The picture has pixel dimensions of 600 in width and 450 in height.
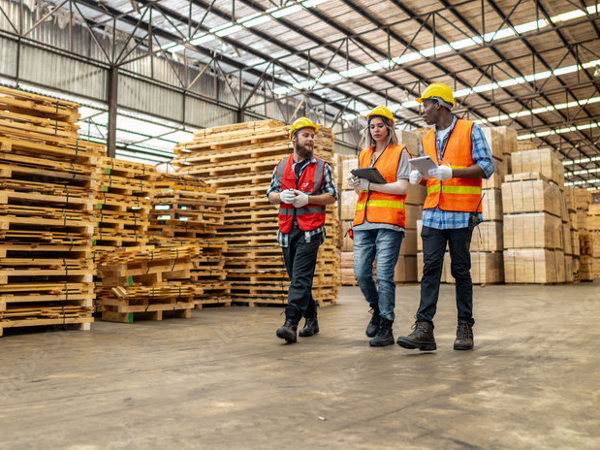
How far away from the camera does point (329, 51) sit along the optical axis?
66.1ft

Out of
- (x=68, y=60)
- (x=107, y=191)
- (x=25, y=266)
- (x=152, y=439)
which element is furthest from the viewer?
(x=68, y=60)

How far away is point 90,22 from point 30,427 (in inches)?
663

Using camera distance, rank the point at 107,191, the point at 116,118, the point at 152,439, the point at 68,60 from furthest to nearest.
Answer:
the point at 116,118 → the point at 68,60 → the point at 107,191 → the point at 152,439

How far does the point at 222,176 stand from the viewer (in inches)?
398

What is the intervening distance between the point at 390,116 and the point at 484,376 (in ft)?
7.56

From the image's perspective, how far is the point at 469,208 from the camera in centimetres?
429

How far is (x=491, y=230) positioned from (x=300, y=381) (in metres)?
12.2

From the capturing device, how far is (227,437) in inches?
87.6

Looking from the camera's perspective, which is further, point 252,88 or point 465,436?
point 252,88

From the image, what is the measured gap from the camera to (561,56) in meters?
20.8

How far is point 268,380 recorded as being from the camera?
331cm

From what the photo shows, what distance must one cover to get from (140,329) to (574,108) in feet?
86.2

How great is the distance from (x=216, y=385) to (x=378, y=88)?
2202 centimetres

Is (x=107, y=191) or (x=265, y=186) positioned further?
(x=265, y=186)

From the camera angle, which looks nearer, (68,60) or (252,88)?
(68,60)

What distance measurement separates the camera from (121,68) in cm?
1775

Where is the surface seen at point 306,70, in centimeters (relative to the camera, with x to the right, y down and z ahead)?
(26, -592, 2165)

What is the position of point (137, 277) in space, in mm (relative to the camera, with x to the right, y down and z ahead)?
(-2029, 652, 7146)

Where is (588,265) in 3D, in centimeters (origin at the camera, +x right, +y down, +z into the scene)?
(884, 121, 1787)

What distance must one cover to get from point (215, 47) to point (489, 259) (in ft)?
36.8

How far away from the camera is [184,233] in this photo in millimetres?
9171

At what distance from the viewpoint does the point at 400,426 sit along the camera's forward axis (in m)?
2.39
